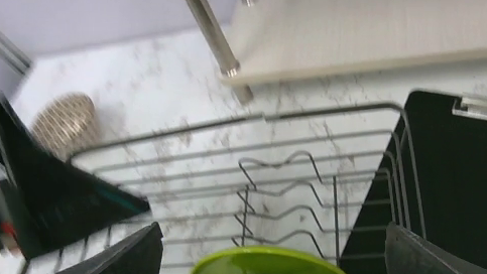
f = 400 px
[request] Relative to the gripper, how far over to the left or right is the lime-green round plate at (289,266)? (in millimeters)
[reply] Right 12 mm.
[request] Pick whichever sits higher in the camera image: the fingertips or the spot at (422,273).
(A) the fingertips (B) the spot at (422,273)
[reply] (A)
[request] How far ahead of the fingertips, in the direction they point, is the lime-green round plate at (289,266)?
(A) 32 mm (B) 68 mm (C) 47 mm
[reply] (B)
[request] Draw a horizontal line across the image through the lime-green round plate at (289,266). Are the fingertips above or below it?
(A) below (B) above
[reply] (B)
